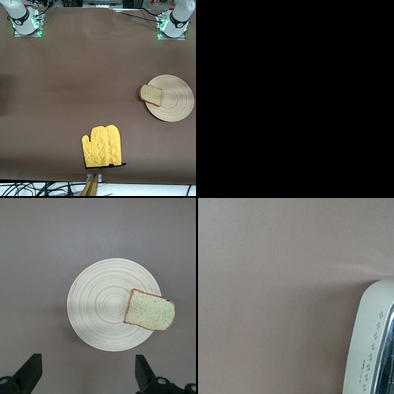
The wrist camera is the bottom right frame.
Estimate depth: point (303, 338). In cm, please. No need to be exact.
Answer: 54 centimetres.
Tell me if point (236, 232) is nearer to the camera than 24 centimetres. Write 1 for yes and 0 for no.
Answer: 0
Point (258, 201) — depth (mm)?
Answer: 525 millimetres.
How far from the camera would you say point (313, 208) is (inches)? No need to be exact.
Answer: 21 inches.
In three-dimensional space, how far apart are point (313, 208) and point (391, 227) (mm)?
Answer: 128 millimetres.
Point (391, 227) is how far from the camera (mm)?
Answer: 535 millimetres.
